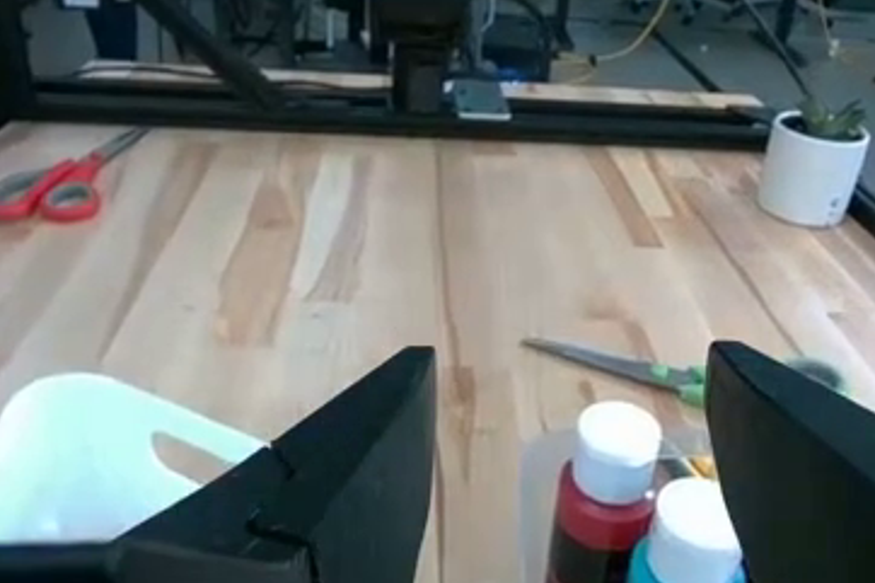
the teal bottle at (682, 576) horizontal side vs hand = right
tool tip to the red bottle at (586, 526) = 16 centimetres
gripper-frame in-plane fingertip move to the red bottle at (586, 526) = 1 centimetre to the right, 11 centimetres down
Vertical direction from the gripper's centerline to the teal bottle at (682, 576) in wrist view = down
